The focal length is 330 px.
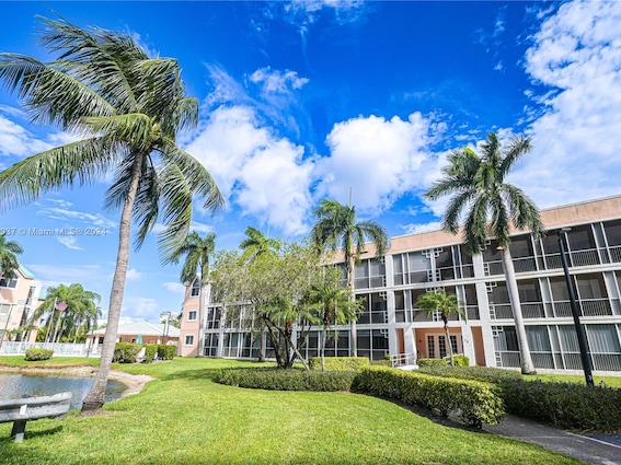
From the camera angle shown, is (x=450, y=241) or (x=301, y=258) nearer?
(x=301, y=258)

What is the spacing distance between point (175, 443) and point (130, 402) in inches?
218

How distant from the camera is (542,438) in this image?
261 inches

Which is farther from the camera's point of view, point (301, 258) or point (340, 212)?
point (340, 212)

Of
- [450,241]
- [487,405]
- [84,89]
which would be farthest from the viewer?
[450,241]

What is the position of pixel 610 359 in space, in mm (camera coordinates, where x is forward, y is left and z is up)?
(17506, -16140, -6844)

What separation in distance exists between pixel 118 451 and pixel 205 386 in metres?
9.15

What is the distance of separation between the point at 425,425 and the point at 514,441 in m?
1.79

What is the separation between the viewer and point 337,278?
696 inches

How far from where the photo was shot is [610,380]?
15.7 metres

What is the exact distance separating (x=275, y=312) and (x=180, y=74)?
33.6 feet

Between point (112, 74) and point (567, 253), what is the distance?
24325mm

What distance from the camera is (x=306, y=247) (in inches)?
702

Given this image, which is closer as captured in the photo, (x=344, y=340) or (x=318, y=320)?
(x=318, y=320)

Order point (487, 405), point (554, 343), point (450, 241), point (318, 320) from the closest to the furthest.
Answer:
point (487, 405) < point (318, 320) < point (554, 343) < point (450, 241)

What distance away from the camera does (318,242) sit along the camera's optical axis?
23.6 meters

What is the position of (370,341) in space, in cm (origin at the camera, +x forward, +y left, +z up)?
(2630, -481, -874)

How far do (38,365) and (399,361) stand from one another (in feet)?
93.6

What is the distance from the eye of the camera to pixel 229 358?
3578 centimetres

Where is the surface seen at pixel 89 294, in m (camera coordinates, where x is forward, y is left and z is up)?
(58.89, 38.78, -11.01)

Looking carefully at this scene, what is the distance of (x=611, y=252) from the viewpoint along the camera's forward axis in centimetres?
1871

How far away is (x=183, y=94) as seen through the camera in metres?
10.8

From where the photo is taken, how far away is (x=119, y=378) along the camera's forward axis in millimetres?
22613
